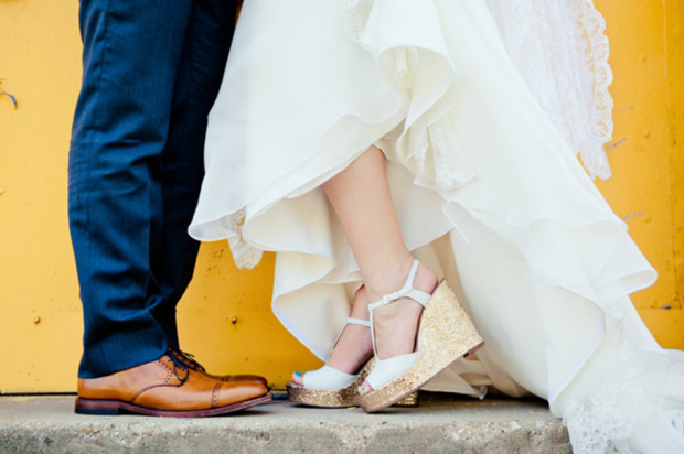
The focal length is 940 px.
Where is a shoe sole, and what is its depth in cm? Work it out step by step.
Pixel: (148, 411)
Edges: (75, 409), (269, 400)
Apparent size = sqrt((269 - 75)^2 + (409 - 400)^2) = 194 px
True size: about 29.6 cm
Distance = focal length * true size / apparent size = 940 * 29.6 / 194 = 143.4 cm
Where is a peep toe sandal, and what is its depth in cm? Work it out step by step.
Pixel: (430, 345)
Edges: (371, 412), (455, 295)
Apparent size = sqrt((455 - 371)^2 + (412 - 295)^2) = 144 px
True size: about 21.8 cm
Distance = focal length * true size / apparent size = 940 * 21.8 / 144 = 142.3 cm
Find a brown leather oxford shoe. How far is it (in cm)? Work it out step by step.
Pixel: (164, 392)
Edges: (78, 390), (266, 392)
Apparent size = sqrt((266 - 78)^2 + (392 - 390)^2) = 188 px
True size: about 28.5 cm
Distance = focal length * true size / apparent size = 940 * 28.5 / 188 = 142.5 cm
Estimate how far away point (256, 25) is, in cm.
151.8
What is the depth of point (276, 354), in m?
1.864
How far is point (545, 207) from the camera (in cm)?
136.1
